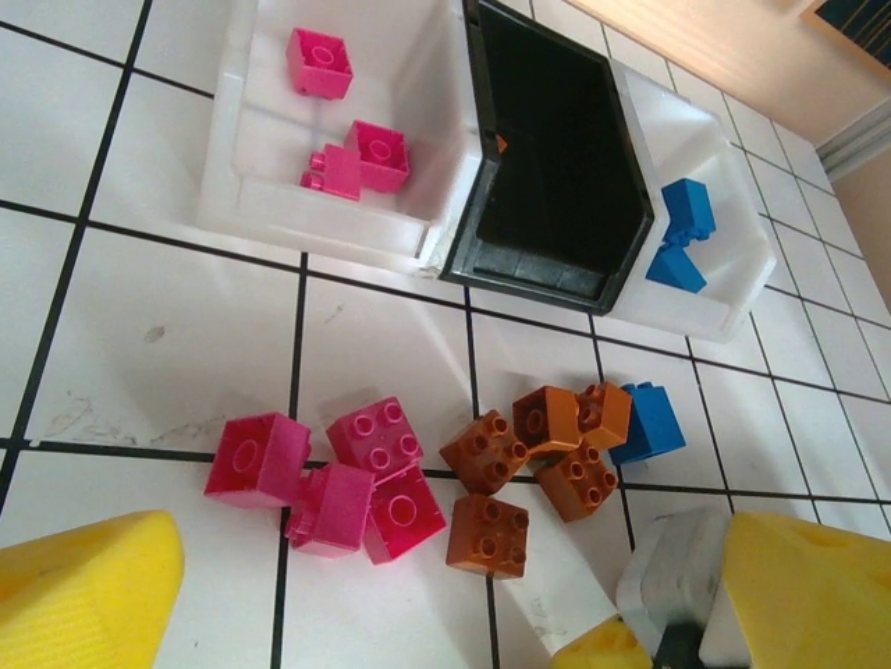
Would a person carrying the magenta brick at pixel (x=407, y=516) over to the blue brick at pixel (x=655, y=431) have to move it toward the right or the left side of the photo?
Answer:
Right
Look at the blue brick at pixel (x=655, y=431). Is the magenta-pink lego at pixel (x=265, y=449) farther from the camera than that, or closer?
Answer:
Closer
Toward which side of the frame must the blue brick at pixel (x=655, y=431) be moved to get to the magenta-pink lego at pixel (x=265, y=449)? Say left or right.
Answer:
Left
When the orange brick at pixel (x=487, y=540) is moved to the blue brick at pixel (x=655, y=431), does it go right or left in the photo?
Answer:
Right
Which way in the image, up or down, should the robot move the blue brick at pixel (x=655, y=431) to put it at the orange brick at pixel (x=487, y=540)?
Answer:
Down
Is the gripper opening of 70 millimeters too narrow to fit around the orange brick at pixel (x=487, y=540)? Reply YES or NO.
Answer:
NO
